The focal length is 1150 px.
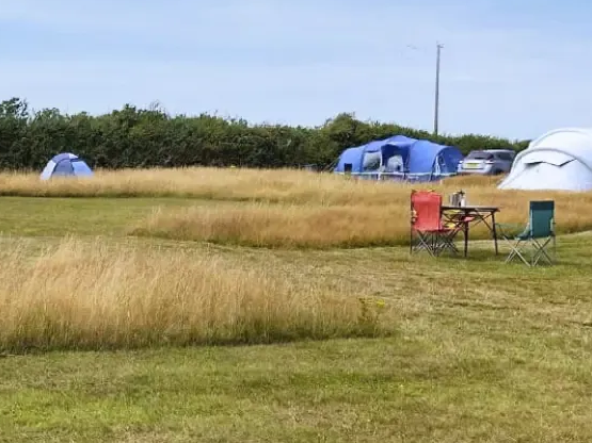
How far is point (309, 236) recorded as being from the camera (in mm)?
16328

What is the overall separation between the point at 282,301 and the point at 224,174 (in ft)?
76.7

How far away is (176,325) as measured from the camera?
831 centimetres

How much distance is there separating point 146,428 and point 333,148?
3934 centimetres

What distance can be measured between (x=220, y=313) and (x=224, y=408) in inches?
89.6

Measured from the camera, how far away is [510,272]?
1385 centimetres

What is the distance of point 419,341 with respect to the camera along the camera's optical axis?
8731 mm

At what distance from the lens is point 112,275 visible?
859 centimetres

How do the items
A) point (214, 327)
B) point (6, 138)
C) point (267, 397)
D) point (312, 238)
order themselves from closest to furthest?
1. point (267, 397)
2. point (214, 327)
3. point (312, 238)
4. point (6, 138)

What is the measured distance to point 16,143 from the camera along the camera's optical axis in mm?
39090

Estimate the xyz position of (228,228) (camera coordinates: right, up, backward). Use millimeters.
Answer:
(-988, -102, -16824)

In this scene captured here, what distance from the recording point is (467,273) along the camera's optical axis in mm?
13582

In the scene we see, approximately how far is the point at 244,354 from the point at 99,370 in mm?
1185

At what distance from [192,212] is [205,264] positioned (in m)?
8.33

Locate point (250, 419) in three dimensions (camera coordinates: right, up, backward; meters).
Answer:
(-0.24, -1.04, -6.07)

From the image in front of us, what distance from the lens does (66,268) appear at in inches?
344

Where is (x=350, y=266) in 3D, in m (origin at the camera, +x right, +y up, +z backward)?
(0.63, -0.53, -13.74)

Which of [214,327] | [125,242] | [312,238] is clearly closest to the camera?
[214,327]

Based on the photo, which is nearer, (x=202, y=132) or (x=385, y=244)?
(x=385, y=244)

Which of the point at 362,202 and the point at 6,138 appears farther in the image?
the point at 6,138

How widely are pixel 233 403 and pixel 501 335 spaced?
11.1ft

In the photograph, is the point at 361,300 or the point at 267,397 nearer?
the point at 267,397

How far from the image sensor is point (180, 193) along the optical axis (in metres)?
27.3
